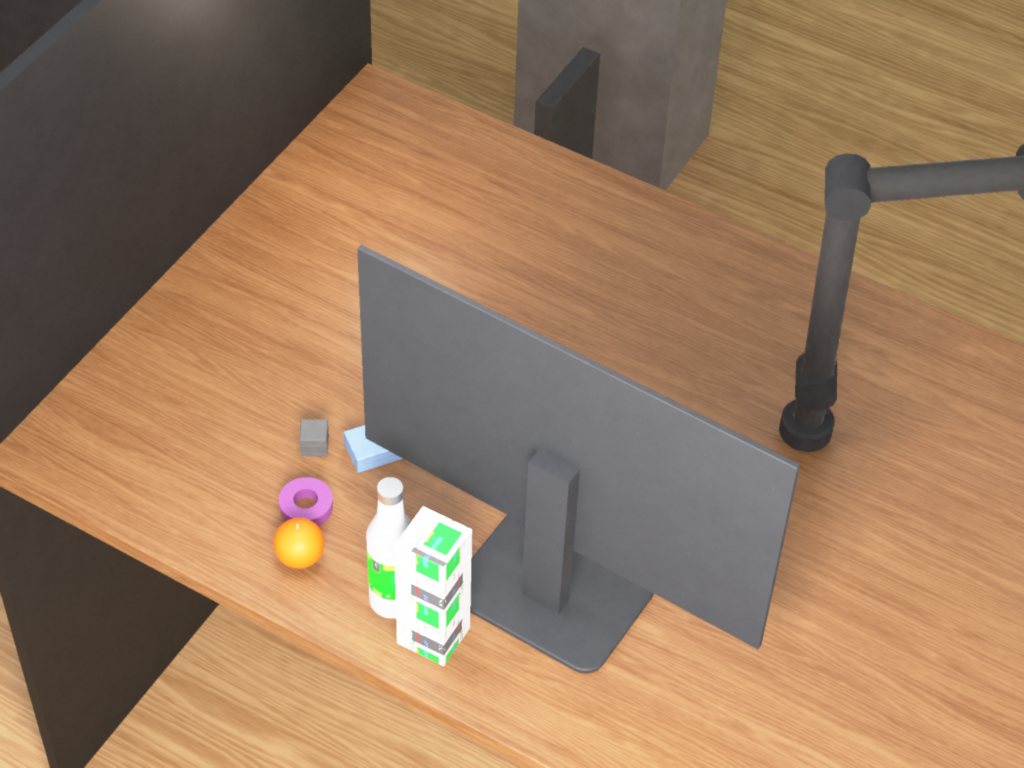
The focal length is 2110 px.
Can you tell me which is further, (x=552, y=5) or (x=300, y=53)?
(x=552, y=5)

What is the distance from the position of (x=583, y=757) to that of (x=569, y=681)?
106 mm

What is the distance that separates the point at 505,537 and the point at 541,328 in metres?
0.369

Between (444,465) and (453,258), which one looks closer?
(444,465)

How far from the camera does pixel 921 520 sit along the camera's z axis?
275.1 cm

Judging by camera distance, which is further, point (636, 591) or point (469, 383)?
point (636, 591)

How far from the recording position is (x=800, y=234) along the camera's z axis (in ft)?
13.999

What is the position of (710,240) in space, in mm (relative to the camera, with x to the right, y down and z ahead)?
(288, -208, 3064)

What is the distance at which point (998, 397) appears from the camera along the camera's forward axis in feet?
9.476

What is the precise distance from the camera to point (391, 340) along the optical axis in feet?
8.150

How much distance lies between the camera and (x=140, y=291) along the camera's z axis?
2.953m

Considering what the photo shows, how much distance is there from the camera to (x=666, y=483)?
236.2 centimetres

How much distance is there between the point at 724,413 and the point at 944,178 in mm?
510

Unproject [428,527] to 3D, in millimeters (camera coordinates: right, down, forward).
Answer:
(-97, 167, 2464)

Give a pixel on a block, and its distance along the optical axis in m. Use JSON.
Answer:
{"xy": [314, 437], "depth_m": 2.767}

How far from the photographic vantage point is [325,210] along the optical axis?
308.2 centimetres

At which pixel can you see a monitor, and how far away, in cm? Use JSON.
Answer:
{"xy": [570, 473], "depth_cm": 243.3}

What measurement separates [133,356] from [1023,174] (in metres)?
1.207

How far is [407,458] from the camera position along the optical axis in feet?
8.663
